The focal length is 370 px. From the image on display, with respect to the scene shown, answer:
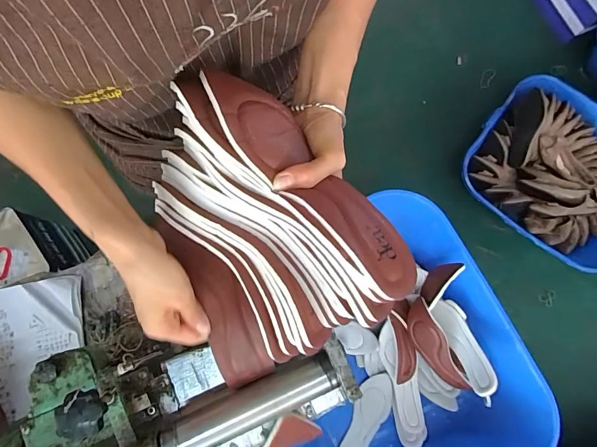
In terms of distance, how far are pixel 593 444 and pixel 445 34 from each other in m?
1.640

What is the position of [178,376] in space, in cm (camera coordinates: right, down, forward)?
(-13.0, 16.5, 38.3)

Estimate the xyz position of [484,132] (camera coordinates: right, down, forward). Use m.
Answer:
(0.620, -0.306, 1.302)

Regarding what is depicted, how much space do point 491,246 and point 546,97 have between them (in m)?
0.556

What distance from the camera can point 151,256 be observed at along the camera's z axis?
0.990 ft

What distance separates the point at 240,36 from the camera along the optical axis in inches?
12.20

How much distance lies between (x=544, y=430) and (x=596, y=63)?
4.596 ft

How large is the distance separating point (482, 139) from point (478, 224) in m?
0.367

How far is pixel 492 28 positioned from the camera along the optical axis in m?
1.618

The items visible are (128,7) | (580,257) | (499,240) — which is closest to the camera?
(128,7)

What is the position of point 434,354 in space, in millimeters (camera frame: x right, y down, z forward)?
(273, 268, 774)

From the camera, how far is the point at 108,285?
0.598 m

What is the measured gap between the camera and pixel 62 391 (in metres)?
0.361

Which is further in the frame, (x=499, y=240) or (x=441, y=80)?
(x=441, y=80)

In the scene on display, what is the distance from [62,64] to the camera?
0.672 ft

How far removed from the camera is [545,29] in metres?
1.569

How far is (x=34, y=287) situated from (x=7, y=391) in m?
0.172

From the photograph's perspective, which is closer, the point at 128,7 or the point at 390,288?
the point at 128,7

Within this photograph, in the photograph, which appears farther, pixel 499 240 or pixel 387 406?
pixel 499 240

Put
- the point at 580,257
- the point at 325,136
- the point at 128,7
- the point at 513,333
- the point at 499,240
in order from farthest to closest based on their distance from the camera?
the point at 499,240, the point at 580,257, the point at 513,333, the point at 325,136, the point at 128,7

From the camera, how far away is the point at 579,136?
1335 millimetres

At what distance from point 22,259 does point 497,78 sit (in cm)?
175.2

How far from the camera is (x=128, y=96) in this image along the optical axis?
27.5 centimetres
